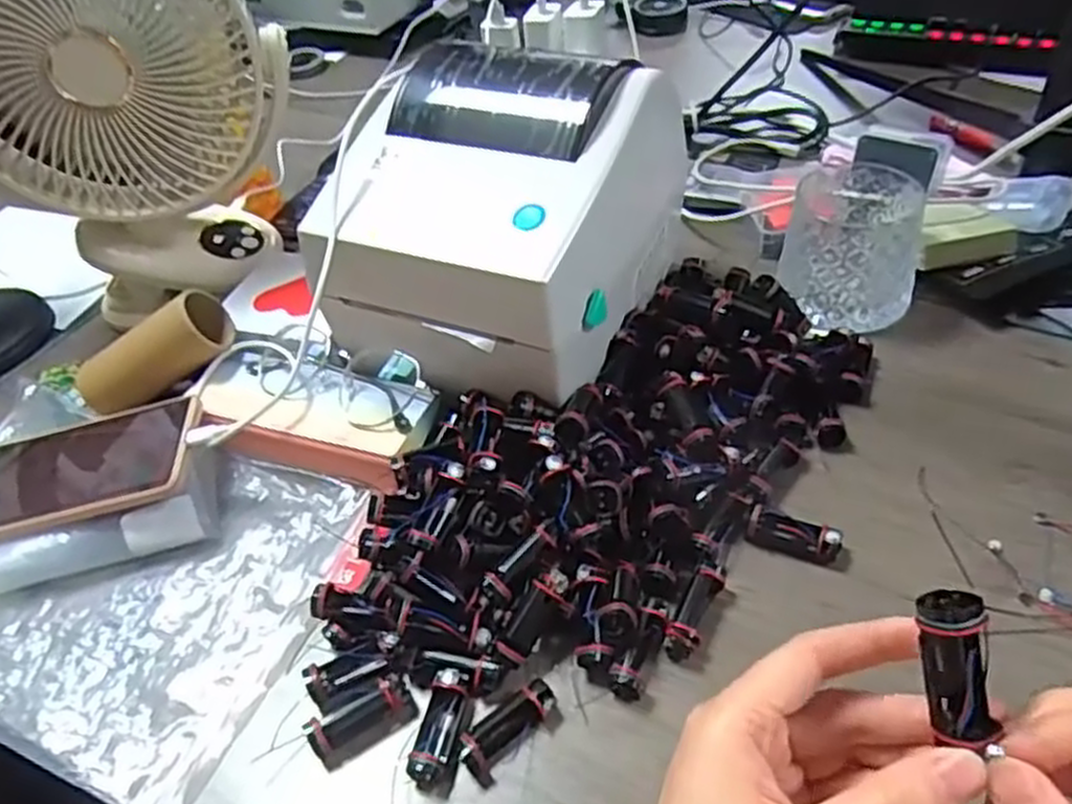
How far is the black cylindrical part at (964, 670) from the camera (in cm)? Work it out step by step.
Opposite edges: (949, 589), (969, 749)
True size ≈ 4.7 cm
Apparent size = √((969 - 949)² + (749 - 589)²) = 161 px
Focal length ≈ 820 px
Distance = focal length · true size / apparent size = 820 · 4.7 / 161 = 23.9 cm
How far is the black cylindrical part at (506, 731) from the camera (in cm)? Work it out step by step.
Opposite edges: (543, 679), (469, 771)
True size ≈ 5.3 cm
Apparent size = √((543 - 469)² + (771 - 679)²) = 118 px
Distance = focal length · true size / apparent size = 820 · 5.3 / 118 = 36.8 cm
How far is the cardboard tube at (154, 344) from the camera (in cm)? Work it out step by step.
Opposite edges: (86, 404), (224, 307)
True size ≈ 10.9 cm
Apparent size = √((224 - 86)² + (404 - 307)²) = 169 px
Distance = focal length · true size / apparent size = 820 · 10.9 / 169 = 52.9 cm
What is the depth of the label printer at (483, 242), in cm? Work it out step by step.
Opposite edges: (339, 202), (682, 200)
True size ≈ 21.1 cm
Apparent size = √((682 - 339)² + (202 - 200)²) = 343 px
Distance = focal length · true size / apparent size = 820 · 21.1 / 343 = 50.4 cm
